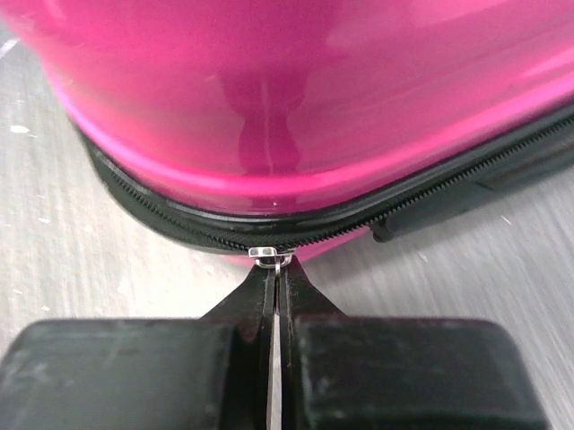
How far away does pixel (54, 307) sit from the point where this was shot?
0.227 meters.
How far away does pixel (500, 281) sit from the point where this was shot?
0.225 meters.
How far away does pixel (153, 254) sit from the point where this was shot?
0.235 meters.
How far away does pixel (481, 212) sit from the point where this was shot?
0.238 meters.
